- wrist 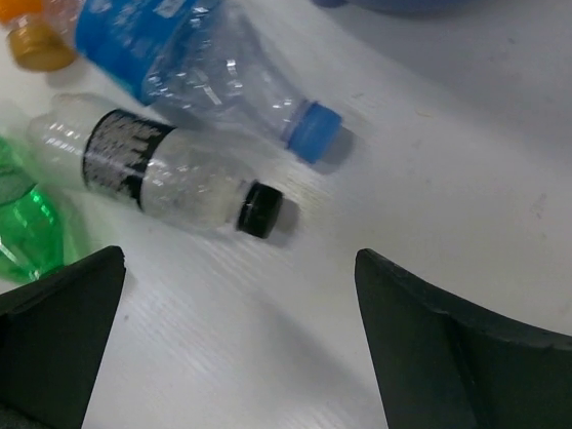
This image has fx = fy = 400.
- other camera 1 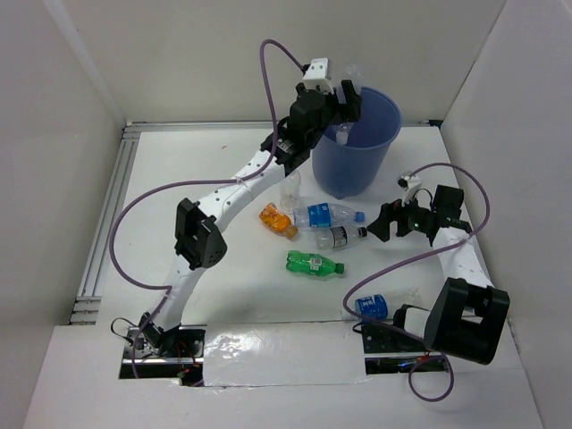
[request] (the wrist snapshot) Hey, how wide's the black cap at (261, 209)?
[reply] 2.1 centimetres.
